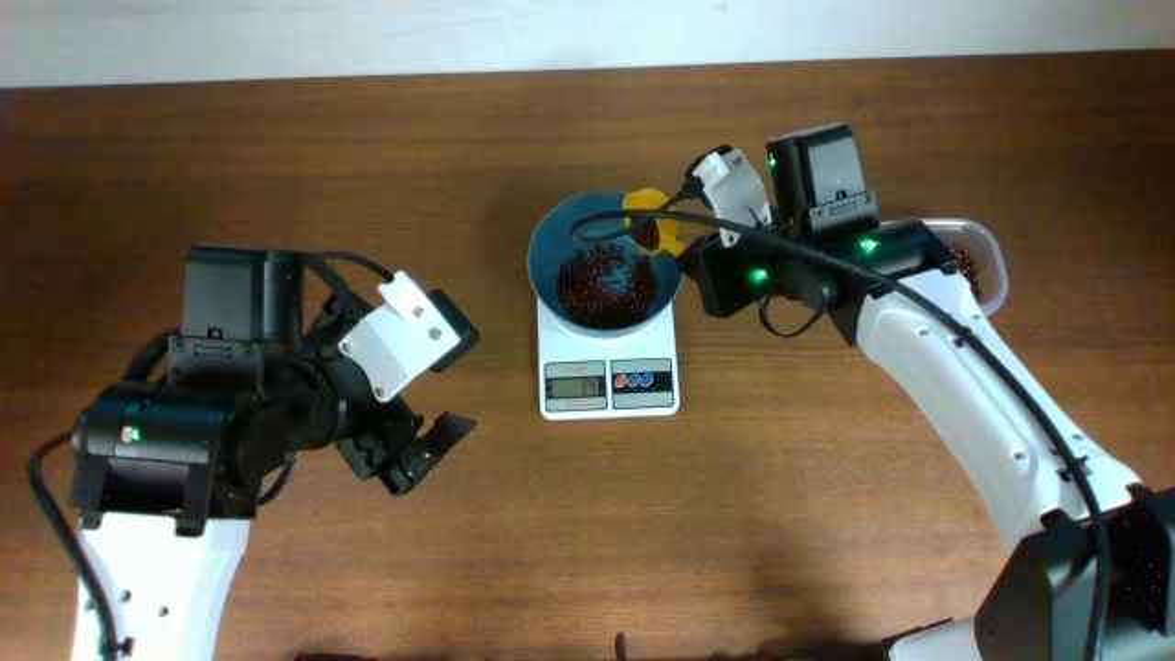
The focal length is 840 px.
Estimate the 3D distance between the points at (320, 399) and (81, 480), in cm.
14.3
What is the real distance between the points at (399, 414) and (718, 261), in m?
0.296
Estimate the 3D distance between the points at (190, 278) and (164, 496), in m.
0.122
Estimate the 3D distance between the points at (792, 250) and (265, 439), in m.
0.403
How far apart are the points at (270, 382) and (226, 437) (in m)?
0.089
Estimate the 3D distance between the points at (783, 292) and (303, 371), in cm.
36.9
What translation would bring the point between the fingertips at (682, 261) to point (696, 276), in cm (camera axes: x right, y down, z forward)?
1.1, 1.5, -2.2
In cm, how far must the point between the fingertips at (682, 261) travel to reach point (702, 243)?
7.8
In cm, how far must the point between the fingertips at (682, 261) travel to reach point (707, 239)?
8.6
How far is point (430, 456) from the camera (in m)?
0.566
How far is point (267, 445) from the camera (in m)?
0.436
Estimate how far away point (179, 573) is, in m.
0.385
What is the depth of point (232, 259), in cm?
44.9
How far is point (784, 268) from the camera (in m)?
0.649
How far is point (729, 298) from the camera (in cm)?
70.6
